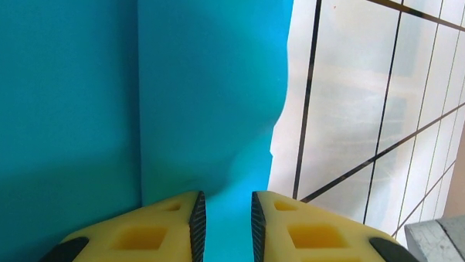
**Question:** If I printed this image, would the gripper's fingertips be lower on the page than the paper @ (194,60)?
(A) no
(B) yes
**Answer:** (B) yes

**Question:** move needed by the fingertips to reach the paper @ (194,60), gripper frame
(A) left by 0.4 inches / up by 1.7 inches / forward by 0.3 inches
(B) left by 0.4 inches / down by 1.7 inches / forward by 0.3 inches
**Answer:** (A) left by 0.4 inches / up by 1.7 inches / forward by 0.3 inches

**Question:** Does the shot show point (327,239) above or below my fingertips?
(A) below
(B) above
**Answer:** (A) below

